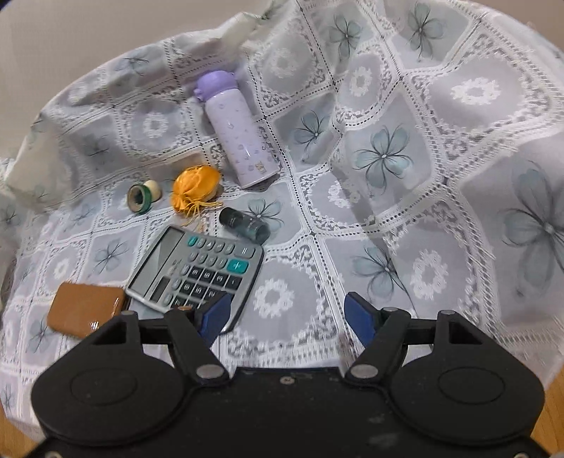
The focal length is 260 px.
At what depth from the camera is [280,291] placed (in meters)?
0.267

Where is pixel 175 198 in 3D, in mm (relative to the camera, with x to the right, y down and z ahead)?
(-172, -52, 373)

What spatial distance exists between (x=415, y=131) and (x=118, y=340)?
0.266 metres

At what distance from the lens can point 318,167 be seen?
1.303 feet

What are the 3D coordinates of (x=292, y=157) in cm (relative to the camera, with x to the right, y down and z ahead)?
(0.5, -12.6, 42.7)

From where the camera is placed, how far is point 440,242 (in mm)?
206

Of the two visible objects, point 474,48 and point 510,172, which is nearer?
point 510,172

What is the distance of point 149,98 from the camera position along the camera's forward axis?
0.355 m

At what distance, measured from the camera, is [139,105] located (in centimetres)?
35.7

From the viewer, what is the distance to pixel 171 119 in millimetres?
385

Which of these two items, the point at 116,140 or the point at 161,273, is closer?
the point at 161,273

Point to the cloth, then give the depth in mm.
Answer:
(440,158), 187 mm

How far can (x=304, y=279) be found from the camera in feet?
0.886

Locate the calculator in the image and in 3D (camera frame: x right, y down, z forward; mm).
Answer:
[197,269], at (-106, 42, 293)

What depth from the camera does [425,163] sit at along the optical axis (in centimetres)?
20.5

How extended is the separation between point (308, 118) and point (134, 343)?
403 mm

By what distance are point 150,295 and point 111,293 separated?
6.3 cm

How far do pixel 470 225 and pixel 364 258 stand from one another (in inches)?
5.07

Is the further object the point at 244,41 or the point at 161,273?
the point at 244,41
